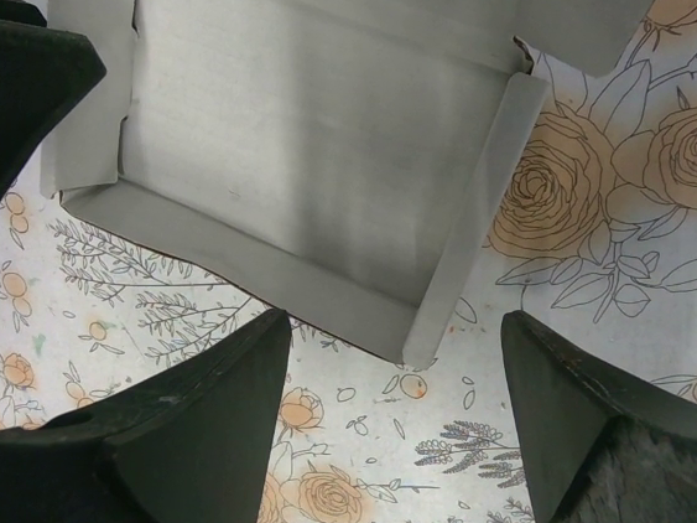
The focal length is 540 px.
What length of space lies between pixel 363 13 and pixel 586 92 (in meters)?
0.06

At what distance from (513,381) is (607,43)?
0.09 metres

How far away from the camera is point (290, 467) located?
21.1cm

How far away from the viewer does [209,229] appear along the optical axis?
182 millimetres

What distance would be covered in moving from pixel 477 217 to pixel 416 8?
5.8cm

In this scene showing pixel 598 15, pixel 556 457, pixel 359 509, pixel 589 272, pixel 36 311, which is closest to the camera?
pixel 556 457

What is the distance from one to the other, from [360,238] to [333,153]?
0.03 m

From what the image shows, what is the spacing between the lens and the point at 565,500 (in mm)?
91

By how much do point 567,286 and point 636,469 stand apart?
9.2cm

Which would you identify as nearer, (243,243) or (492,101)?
(492,101)

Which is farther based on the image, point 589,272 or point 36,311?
point 36,311

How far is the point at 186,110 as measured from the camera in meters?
0.17

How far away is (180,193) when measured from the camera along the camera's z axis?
18.6 centimetres

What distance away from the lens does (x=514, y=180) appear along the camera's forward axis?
14.5 cm

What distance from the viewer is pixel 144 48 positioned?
0.17m

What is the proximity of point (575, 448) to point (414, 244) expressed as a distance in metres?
0.08

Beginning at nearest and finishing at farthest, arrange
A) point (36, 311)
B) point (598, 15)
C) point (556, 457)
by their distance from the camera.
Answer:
point (556, 457) → point (598, 15) → point (36, 311)

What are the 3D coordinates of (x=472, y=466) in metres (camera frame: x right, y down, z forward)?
(0.042, 0.070, 0.179)

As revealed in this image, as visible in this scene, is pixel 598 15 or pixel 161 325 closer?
pixel 598 15

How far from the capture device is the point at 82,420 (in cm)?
7.7

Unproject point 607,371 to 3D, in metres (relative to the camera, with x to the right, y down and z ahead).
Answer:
(0.047, 0.020, 0.094)

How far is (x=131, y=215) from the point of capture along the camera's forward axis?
0.18 m

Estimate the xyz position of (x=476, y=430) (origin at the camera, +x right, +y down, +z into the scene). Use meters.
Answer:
(0.042, 0.056, 0.174)
